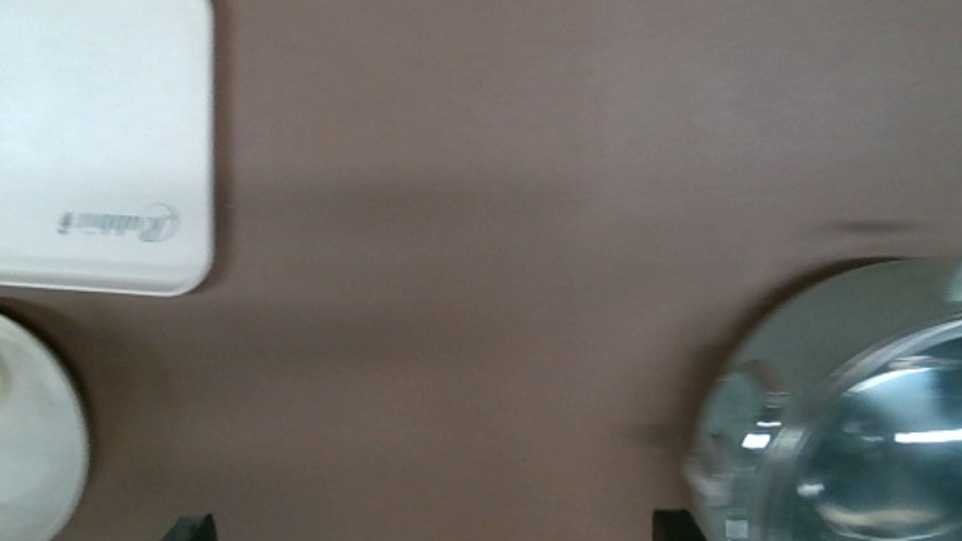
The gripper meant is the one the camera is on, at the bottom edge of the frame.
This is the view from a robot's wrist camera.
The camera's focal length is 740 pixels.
1. Which way is the pot at [898, 484] from the fingertips, left or right, and how far?
right 0.259m
2. Looking down the gripper's axis, how far ahead of the tips is the pot at [898, 484]?
0.257m
